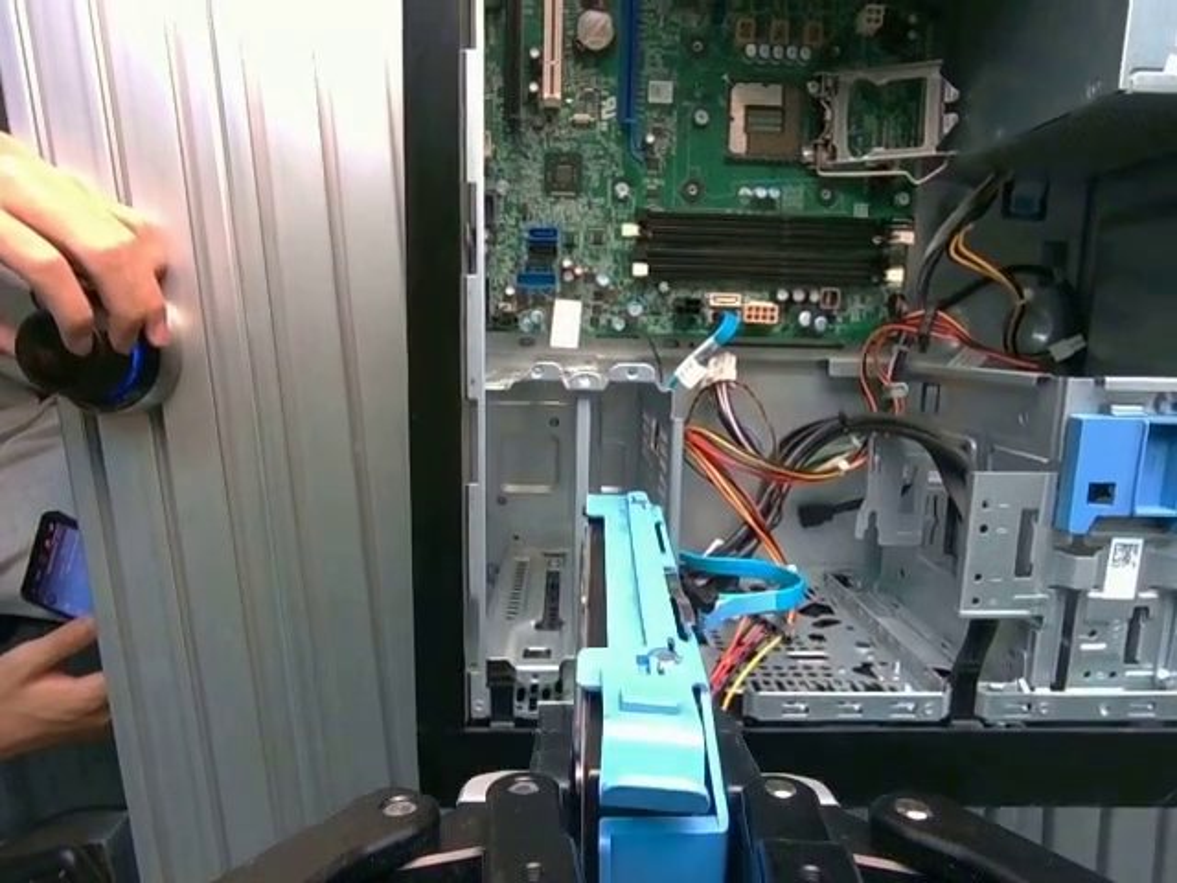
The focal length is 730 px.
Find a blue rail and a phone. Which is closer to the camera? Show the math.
Blue rail: at (644, 637), depth ≈ 14.3 cm
Phone: at (57, 571), depth ≈ 59.5 cm
Compare the depths: 14.3 < 59.5
Closer to the camera: blue rail
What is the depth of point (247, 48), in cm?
40.3
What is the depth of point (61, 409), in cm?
43.2
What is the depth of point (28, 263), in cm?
34.3
